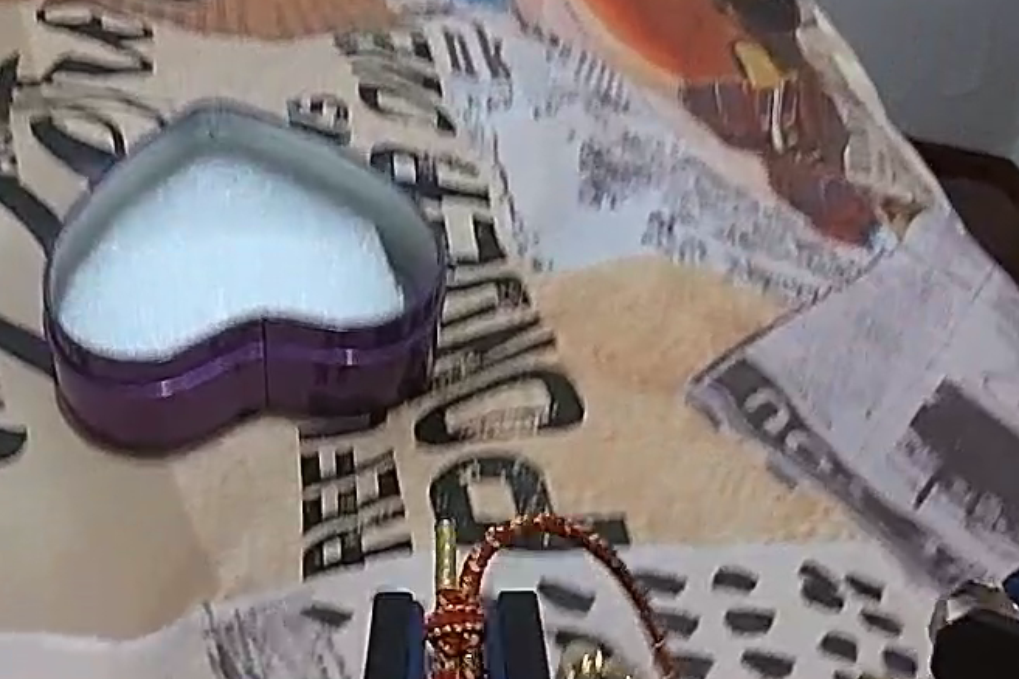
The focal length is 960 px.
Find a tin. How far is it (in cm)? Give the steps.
Pixel: (236, 382)
Opposite edges: (44, 297), (440, 247)
Size in the image = sqrt((440 - 44)^2 + (297 - 247)^2) = 399 px
Real size ≈ 10.2 cm
Distance = focal length * real size / size in the image = 960 * 10.2 / 399 = 24.5 cm
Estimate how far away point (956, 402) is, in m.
0.316
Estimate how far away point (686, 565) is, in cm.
19.9
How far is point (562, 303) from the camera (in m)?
0.271
